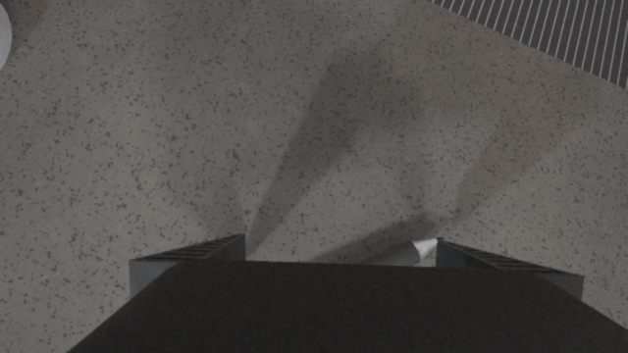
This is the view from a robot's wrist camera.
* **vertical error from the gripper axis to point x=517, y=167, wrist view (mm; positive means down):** -37
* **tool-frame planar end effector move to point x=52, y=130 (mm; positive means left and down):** (+146, -57)
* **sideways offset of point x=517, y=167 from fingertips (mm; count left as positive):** -105
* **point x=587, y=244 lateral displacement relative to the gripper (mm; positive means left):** -139
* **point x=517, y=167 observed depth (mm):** 188
